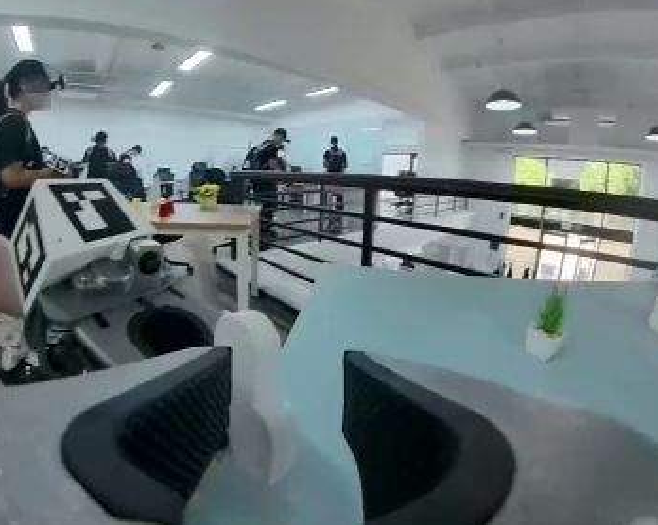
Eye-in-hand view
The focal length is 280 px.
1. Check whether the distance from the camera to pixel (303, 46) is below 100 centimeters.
No
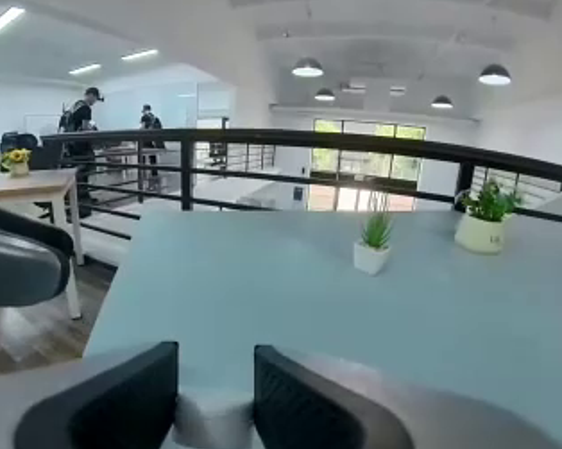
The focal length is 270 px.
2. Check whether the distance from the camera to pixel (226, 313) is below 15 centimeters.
No
